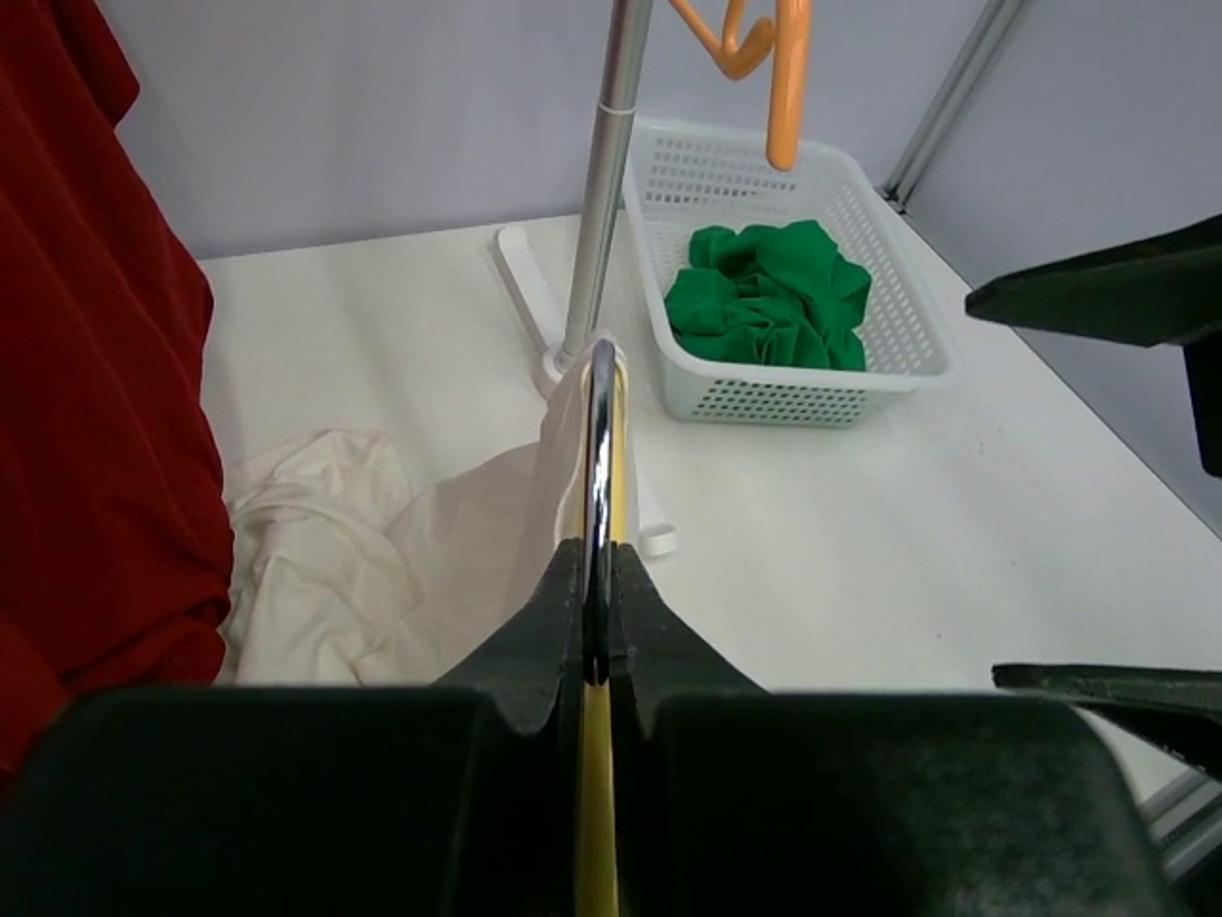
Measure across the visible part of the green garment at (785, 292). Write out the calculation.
Physical span ≈ 16.9 cm
Opposite edges: (675, 285), (866, 298)
Span in the image = √((866 − 675)² + (298 − 285)²) = 191 px
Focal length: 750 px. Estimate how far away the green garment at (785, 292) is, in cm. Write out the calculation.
Distance = focal length × physical span / span in the image = 750 × 16.9 / 191 = 66.4 cm
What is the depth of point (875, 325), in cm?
69.9
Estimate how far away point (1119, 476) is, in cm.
72.5
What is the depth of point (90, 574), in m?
0.369
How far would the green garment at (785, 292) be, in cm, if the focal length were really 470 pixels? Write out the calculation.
Distance = focal length × physical span / span in the image = 470 × 16.9 / 191 = 41.6 cm
